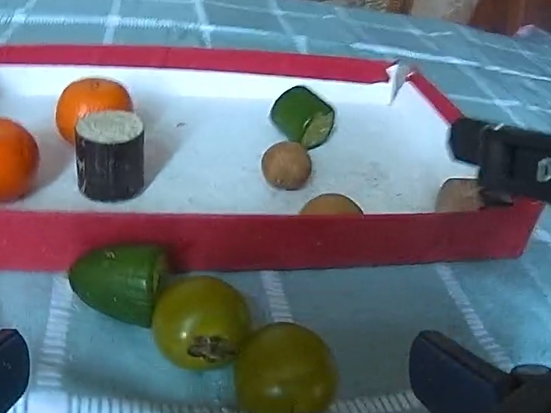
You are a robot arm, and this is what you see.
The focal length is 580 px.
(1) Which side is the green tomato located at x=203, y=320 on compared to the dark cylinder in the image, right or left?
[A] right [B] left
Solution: [A]
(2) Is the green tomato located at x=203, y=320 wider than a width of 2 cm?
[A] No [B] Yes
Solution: [B]
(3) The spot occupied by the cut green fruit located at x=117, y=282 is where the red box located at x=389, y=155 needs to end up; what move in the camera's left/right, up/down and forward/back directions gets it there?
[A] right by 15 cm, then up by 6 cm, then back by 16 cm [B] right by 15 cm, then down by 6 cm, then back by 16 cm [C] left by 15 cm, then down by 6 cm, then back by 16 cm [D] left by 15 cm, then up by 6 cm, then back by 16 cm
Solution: [C]
